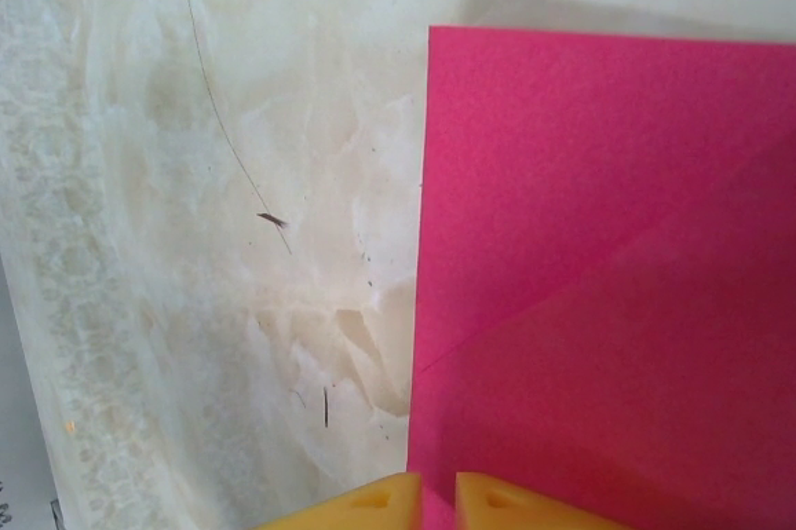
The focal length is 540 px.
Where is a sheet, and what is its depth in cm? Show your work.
Pixel: (617, 233)
Endpoints: (643, 37), (643, 529)
Apparent span = 529 - 37 = 492 px
Real span: about 5.9 cm
Depth = focal length * real span / apparent span = 540 * 5.9 / 492 = 6.5 cm
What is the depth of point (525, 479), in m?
0.081
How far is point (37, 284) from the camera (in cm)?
34.2
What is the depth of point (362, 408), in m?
0.111
